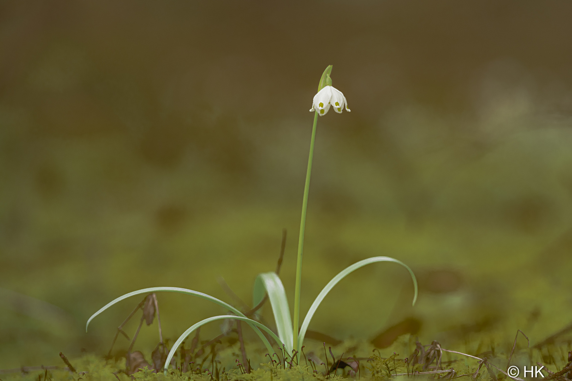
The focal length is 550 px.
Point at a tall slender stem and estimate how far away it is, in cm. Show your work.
Position in the image: (301, 233)
Opposite edges: (295, 348), (317, 111)
Apparent size = sqrt((317 - 295)**2 + (348 - 111)**2) = 238 px
True size ~ 16.5 cm
Distance from the camera = focal length * true size / apparent size = 550 * 16.5 / 238 = 38.1 cm
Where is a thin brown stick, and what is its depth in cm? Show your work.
Position in the image: (276, 271)
Opposite edges: (251, 314), (285, 229)
Apparent size = sqrt((285 - 251)**2 + (314 - 229)**2) = 92 px
True size ~ 6.5 cm
Distance from the camera = focal length * true size / apparent size = 550 * 6.5 / 92 = 38.9 cm
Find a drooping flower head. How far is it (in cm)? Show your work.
Position in the image: (328, 97)
Opposite edges: (325, 71), (326, 113)
Apparent size = sqrt((326 - 325)**2 + (113 - 71)**2) = 42 px
True size ~ 2.8 cm
Distance from the camera = focal length * true size / apparent size = 550 * 2.8 / 42 = 36.7 cm
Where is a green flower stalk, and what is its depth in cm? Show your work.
Position in the image: (320, 108)
Opposite edges: (295, 346), (331, 65)
Apparent size = sqrt((331 - 295)**2 + (346 - 65)**2) = 283 px
True size ~ 19.2 cm
Distance from the camera = focal length * true size / apparent size = 550 * 19.2 / 283 = 37.3 cm
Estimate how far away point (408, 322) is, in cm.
52.6
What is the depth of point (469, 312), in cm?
53.1
